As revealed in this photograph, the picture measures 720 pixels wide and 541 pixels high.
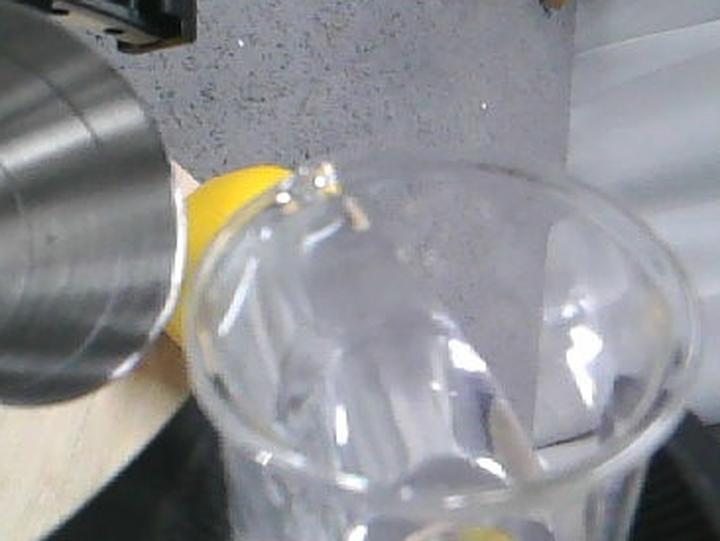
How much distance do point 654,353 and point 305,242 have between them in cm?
5.5

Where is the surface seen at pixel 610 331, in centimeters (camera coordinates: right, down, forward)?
(3.7, 0.9, 14.0)

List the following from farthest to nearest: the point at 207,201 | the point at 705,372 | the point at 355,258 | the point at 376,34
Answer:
the point at 705,372, the point at 376,34, the point at 207,201, the point at 355,258

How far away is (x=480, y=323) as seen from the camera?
0.138m

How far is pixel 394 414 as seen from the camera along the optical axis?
0.425ft

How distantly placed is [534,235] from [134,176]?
5.5 cm

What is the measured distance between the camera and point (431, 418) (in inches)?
5.15

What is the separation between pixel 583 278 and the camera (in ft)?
0.469

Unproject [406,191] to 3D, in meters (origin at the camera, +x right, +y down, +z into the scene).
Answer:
(0.006, -0.010, 0.128)

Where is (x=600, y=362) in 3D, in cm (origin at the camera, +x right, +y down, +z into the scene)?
(3.5, 1.4, 14.0)

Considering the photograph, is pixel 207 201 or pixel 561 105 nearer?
pixel 207 201

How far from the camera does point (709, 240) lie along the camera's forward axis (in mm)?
684

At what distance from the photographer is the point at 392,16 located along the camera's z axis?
22.62 inches

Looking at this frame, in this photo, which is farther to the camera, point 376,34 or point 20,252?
point 376,34

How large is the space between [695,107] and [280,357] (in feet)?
2.221

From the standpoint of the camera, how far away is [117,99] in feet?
0.402

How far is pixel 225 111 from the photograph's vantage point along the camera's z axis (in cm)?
42.9

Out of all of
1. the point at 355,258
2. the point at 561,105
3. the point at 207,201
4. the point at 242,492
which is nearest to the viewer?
the point at 242,492

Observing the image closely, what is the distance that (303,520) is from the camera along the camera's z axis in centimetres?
9.6

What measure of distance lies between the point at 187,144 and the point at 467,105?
0.279 meters

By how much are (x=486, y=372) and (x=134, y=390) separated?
0.222 m

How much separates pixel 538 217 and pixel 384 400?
0.110 ft

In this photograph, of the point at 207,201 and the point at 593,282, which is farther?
the point at 207,201
